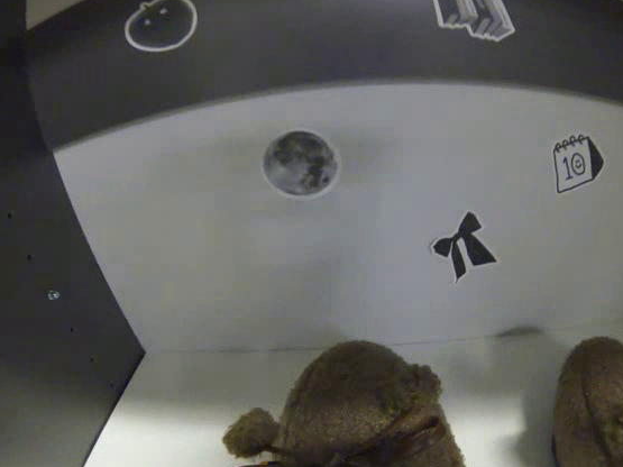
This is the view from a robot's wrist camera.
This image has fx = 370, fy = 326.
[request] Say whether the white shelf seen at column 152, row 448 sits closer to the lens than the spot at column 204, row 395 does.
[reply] yes
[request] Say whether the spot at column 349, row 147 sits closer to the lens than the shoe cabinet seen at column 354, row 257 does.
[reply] yes
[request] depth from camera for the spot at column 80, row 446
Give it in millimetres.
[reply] It's roughly 157 millimetres from the lens.
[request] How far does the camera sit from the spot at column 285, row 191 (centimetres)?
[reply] About 19.1 centimetres from the camera.
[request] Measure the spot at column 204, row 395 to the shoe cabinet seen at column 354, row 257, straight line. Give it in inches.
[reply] Around 6.2 inches.
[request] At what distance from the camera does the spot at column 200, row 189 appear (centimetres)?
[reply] It's about 19.2 centimetres away.
